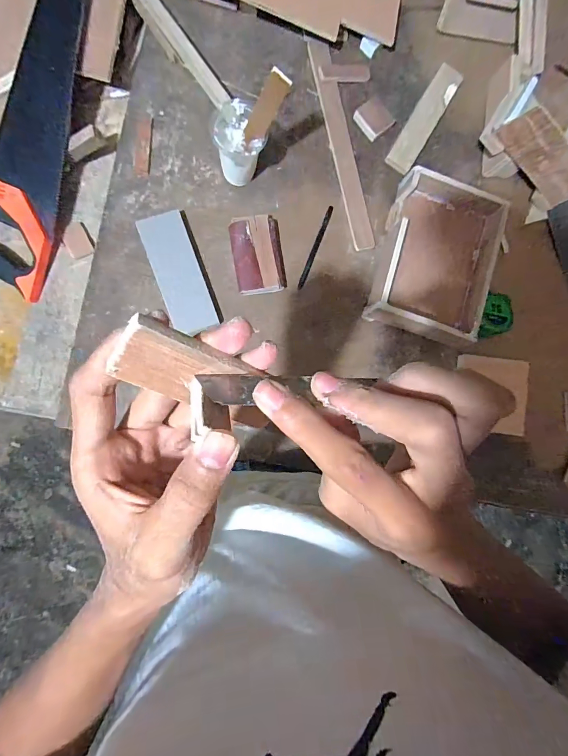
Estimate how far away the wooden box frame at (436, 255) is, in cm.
51.8
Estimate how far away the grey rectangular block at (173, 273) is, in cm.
52.6
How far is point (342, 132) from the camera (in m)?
0.56
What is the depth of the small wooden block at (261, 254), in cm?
54.6
